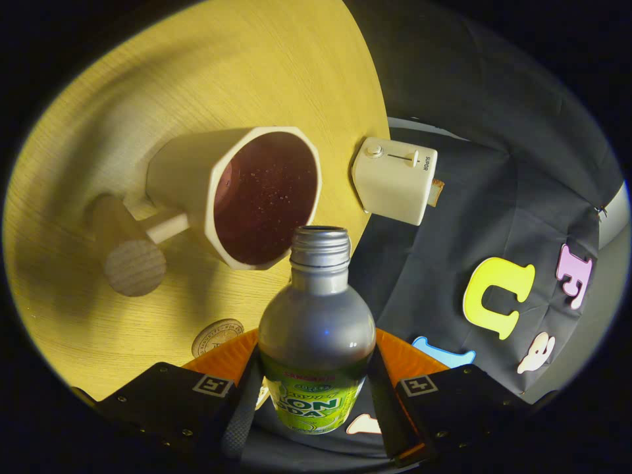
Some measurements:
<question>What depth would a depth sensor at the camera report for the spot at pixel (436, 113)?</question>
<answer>The distance between the lens and the spot at pixel (436, 113) is 61.6 centimetres.</answer>
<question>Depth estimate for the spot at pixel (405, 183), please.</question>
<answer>The camera is separated from the spot at pixel (405, 183) by 35.8 centimetres.</answer>
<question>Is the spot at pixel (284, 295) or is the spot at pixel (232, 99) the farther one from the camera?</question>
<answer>Checking the spot at pixel (284, 295) against the spot at pixel (232, 99), the farther from the camera turns out to be the spot at pixel (232, 99).</answer>
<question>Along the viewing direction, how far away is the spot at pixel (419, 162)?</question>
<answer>From the viewpoint of this photo, the spot at pixel (419, 162) is 34.2 centimetres away.</answer>
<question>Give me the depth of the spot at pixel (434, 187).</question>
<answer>The distance from the camera to the spot at pixel (434, 187) is 40.6 centimetres.</answer>
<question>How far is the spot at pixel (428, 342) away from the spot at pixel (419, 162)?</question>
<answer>Taking depth into account, the spot at pixel (428, 342) and the spot at pixel (419, 162) are 64.2 centimetres apart.</answer>
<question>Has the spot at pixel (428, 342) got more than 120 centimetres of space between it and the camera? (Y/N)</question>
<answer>N</answer>
